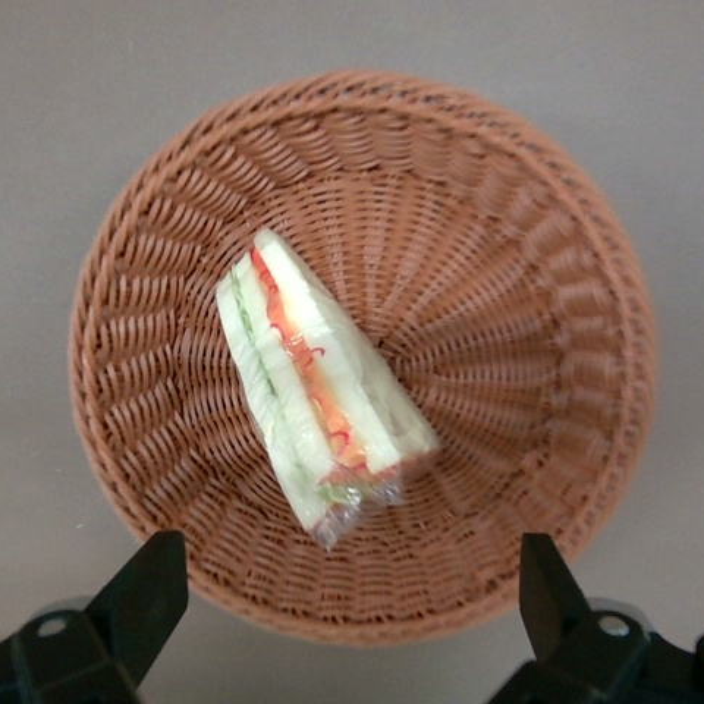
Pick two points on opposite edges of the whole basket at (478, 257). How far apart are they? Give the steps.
True size ≈ 29.1 cm
Edges: (137, 534), (586, 177)
Apparent size = √((586 - 137)² + (534 - 177)²) = 574 px
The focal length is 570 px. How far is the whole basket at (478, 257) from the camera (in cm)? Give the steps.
Distance = focal length × true size / apparent size = 570 × 29.1 / 574 = 28.9 cm
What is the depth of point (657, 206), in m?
0.321
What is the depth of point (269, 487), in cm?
33.9
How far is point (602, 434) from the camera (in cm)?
29.9
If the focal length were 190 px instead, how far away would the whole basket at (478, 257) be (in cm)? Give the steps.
Distance = focal length × true size / apparent size = 190 × 29.1 / 574 = 9.6 cm
